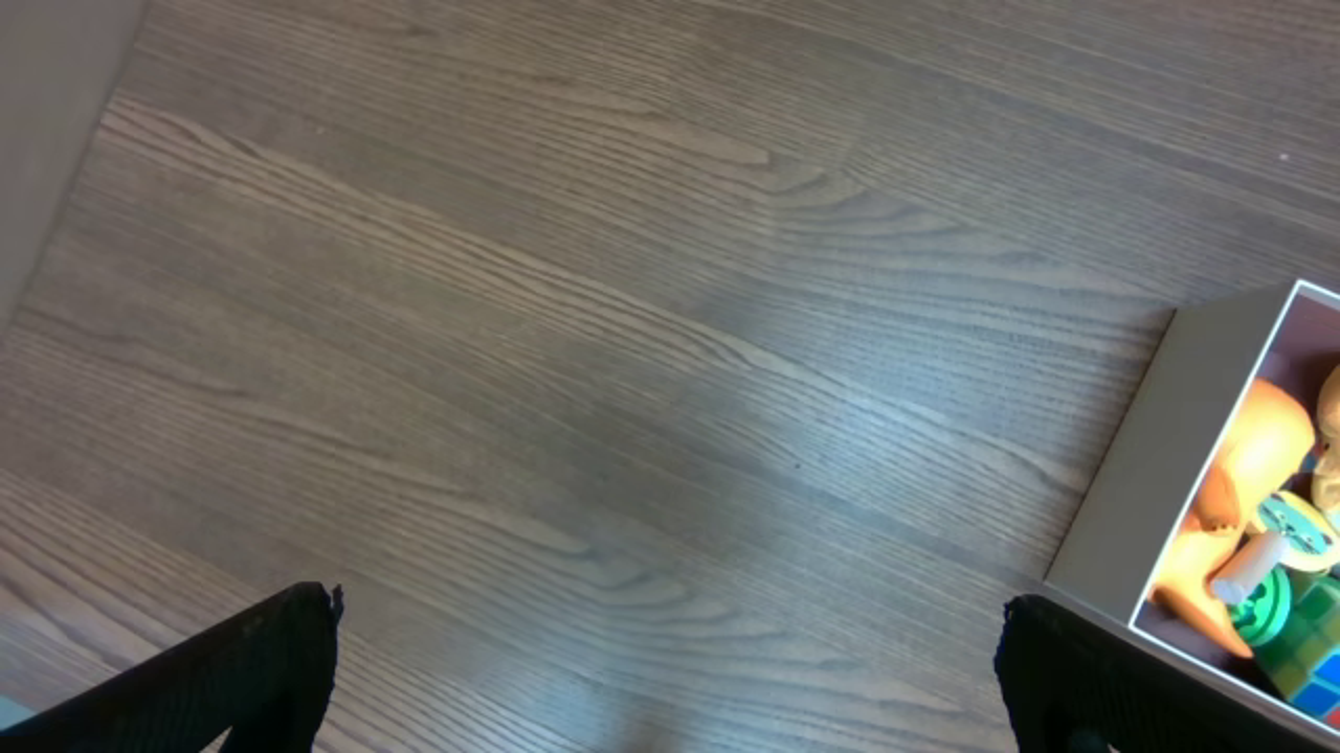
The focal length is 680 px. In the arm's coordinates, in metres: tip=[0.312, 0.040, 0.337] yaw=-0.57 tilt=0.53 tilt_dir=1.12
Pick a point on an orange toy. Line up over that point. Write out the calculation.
Orange toy: pixel (1267, 440)
Spot straight below the gripper: (706, 469)
Gap right in the image: about 0.295 m
Gap up in the image: about 0.023 m
Image right, in the arm's axes = (cos(yaw), sin(yaw)) = (cos(-0.57), sin(-0.57)) = (0.842, -0.540)
Image up, in the arm's axes = (-sin(yaw), cos(yaw)) = (0.540, 0.842)
Move = gap right * image right + gap up * image up = 0.295 * (0.842, -0.540) + 0.023 * (0.540, 0.842) = (0.261, -0.140) m
Goal = tip + move = (0.312, 0.040) + (0.261, -0.140) = (0.573, -0.100) m
Length of the move = sqrt(0.261^2 + (-0.140)^2) = 0.296 m
Lined up to begin with (within 0.02 m)? 0.296 >= 0.02, so no
